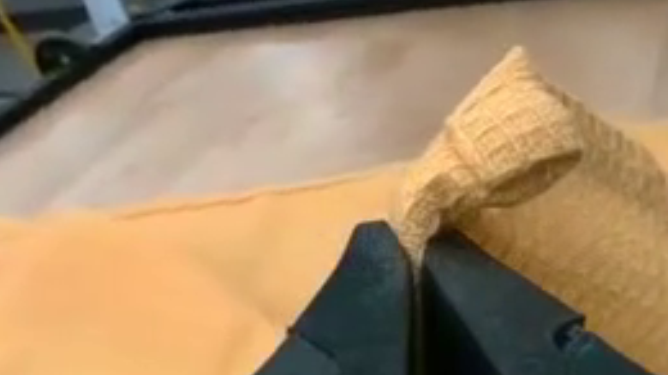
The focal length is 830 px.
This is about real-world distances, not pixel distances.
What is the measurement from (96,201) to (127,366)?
0.646 feet

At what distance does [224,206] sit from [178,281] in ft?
0.254

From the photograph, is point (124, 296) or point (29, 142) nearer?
point (124, 296)

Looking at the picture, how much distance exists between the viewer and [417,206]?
104mm

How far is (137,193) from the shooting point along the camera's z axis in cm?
55.3

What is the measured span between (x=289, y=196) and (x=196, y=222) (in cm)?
5.6

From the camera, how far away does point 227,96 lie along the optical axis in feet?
2.215

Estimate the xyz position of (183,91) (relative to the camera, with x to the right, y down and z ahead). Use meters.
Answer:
(-0.130, -0.084, 0.715)

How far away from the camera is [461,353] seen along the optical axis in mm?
78

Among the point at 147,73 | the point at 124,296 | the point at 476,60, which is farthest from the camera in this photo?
the point at 147,73

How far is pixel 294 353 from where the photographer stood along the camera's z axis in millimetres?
71

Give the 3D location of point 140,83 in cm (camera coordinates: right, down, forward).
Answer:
(-17.8, -9.6, 75.8)

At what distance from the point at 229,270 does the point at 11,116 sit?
1.334 ft

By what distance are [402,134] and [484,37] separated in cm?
16.1

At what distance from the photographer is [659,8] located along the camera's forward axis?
0.610 metres

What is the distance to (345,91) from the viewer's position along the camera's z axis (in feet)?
2.051

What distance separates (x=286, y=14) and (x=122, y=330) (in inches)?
18.38

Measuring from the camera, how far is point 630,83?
0.518m

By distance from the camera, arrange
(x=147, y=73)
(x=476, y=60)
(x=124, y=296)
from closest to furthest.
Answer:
(x=124, y=296), (x=476, y=60), (x=147, y=73)

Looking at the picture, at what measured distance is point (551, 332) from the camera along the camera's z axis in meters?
0.074

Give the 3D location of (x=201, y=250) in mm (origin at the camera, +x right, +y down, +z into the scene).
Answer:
(-72, 34, 458)
